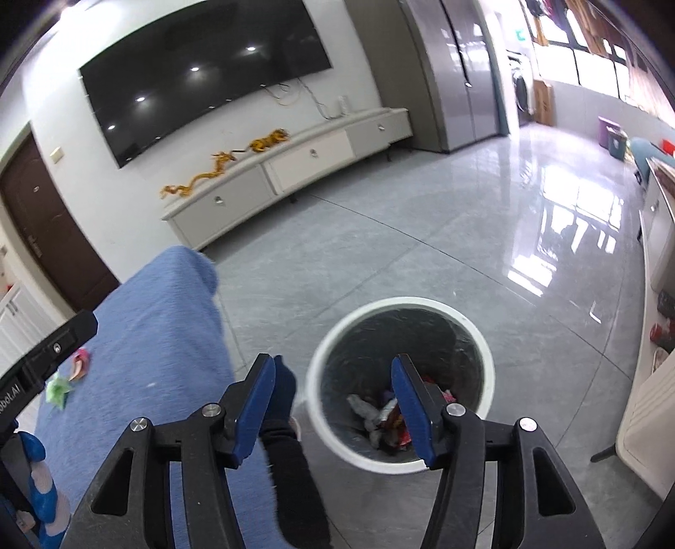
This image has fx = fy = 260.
I need to know if the point at <386, 486> is closer than 880 millimeters to the camera. Answer yes or no.
=> Yes
Could you check if the point at <203, 373> is closer to the camera than 100 millimeters? Answer yes or no.
=> No
Camera distance of the point at <328, 498>? Report lengths in mm.
=> 461
camera to the point at <491, 341> distance pls
Report lengths in mm.
=> 611
